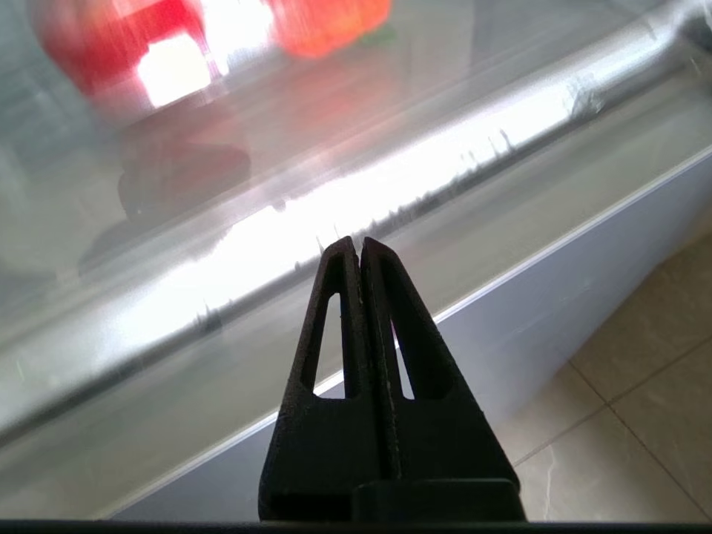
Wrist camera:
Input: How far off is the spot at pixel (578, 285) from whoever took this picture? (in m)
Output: about 0.360 meters
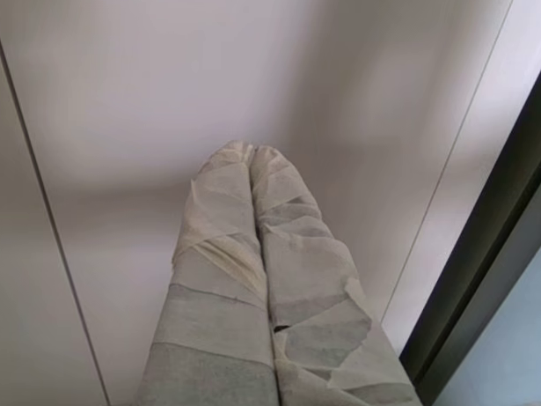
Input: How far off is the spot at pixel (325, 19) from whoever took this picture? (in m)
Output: about 0.507 meters
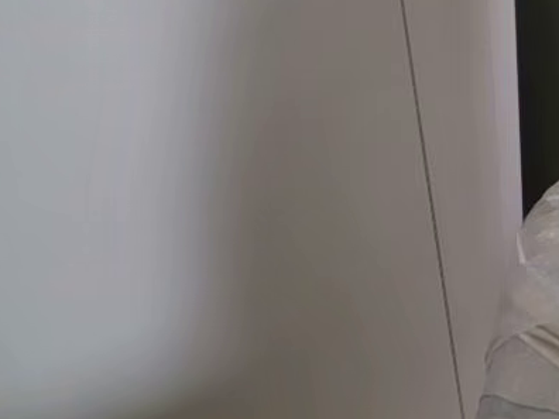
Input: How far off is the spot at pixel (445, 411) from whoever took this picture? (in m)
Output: about 0.651 meters
